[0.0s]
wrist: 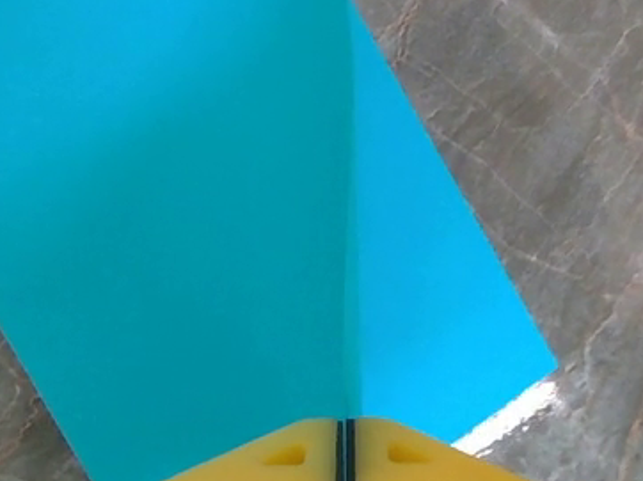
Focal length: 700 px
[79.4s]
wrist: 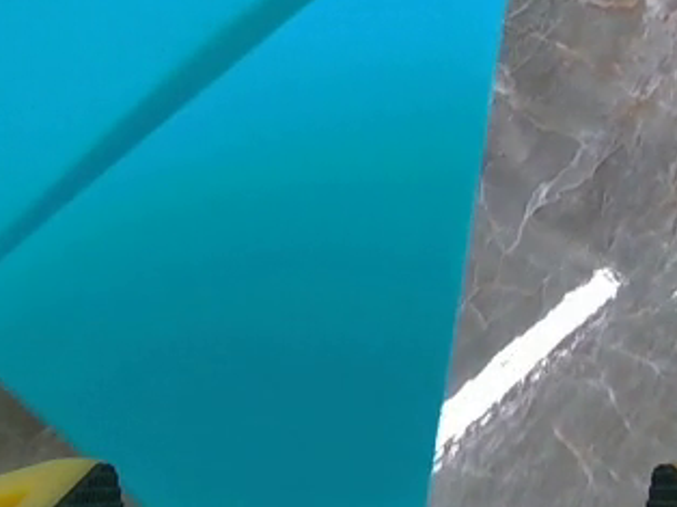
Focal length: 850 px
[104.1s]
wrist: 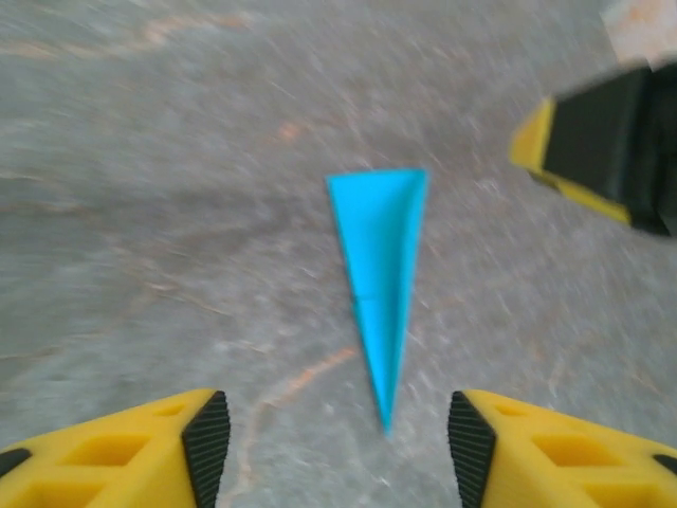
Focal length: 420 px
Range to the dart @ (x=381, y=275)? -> 30.5 cm
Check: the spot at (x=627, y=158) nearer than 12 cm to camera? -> no
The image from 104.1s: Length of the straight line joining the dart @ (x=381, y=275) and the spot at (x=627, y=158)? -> 16.8 cm
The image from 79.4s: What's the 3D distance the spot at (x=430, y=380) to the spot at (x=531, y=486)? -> 4.6 cm
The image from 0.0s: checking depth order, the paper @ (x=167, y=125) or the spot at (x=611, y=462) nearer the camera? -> the paper @ (x=167, y=125)
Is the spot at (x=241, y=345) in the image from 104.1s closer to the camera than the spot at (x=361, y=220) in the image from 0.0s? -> no
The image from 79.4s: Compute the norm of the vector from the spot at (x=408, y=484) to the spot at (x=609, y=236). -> 6.1 cm
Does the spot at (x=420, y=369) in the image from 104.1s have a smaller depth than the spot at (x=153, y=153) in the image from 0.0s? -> no
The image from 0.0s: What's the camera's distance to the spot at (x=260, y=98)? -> 14.3 cm
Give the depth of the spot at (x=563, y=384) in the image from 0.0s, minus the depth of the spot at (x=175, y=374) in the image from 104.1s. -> -7.5 cm
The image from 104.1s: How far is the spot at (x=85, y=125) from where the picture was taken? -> 25.1 cm
